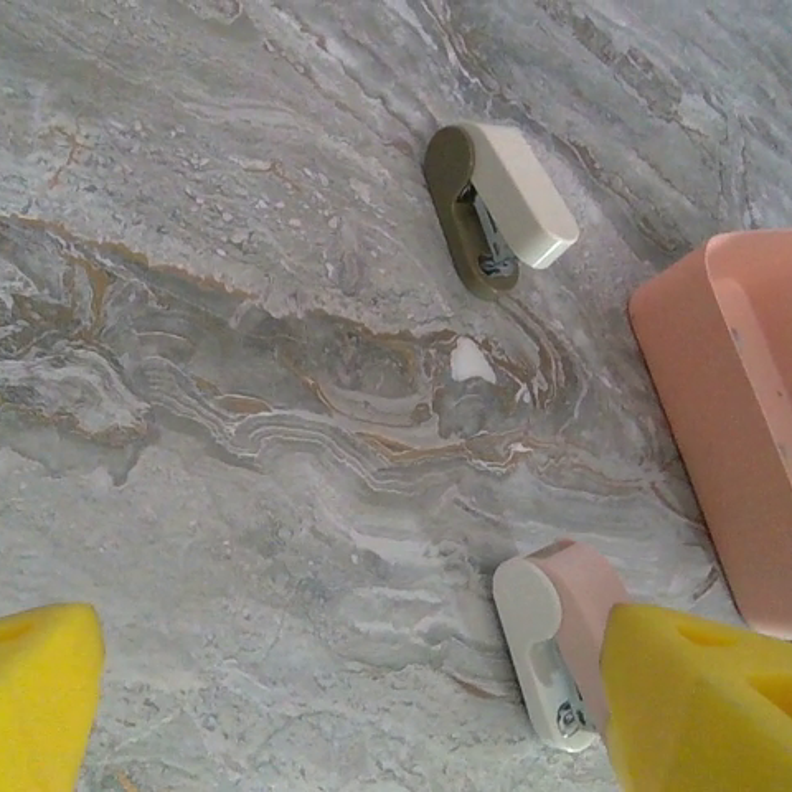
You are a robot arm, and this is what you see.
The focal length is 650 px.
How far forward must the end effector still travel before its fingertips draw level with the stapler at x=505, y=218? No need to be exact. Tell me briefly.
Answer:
The stapler at x=505, y=218: 17 centimetres.
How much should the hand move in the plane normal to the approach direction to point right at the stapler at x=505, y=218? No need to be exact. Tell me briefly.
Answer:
You'd move 6 centimetres right and 3 centimetres up.
